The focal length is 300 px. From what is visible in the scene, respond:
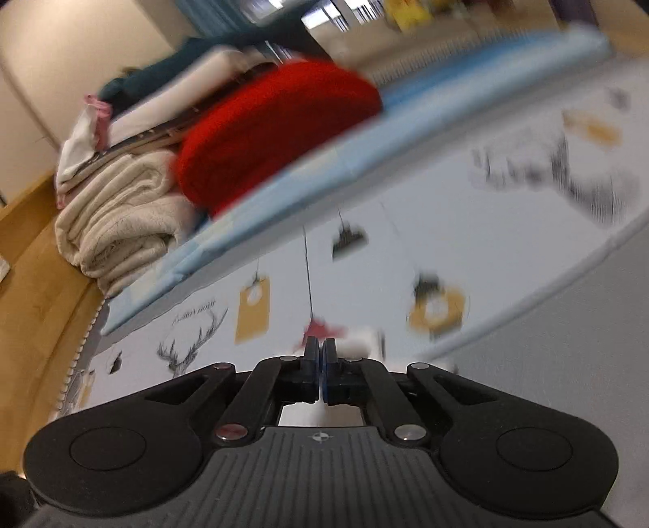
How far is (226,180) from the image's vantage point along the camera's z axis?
767 mm

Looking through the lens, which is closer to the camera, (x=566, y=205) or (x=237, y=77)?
(x=566, y=205)

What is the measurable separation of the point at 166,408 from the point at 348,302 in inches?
12.11

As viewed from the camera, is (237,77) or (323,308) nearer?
(323,308)

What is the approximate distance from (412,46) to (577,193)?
3.562ft

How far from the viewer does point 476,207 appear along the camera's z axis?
0.350m

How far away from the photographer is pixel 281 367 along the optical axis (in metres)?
0.096

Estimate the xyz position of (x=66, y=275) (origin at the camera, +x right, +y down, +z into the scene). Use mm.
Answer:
(-988, 8, 872)

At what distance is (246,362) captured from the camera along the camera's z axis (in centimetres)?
38.0

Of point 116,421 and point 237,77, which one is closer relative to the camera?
point 116,421

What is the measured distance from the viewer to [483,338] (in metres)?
0.238

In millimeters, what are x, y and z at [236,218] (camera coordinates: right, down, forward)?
(-205, -131, 707)

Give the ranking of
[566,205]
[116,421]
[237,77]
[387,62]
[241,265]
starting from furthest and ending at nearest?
[387,62]
[237,77]
[241,265]
[566,205]
[116,421]

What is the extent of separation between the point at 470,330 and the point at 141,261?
3.101 ft

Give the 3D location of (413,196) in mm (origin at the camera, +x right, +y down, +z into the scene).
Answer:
(140, -116, 437)

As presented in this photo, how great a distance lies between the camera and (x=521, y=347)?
0.211 metres

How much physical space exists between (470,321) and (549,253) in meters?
0.115

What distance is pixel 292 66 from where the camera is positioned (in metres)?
0.705

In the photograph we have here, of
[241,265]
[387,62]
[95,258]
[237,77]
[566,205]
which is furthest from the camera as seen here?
[387,62]

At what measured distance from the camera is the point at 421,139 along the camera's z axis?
0.548 meters

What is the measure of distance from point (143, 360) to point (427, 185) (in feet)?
2.053

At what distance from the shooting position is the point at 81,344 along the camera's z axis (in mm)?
842

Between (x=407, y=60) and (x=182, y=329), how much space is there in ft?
4.093
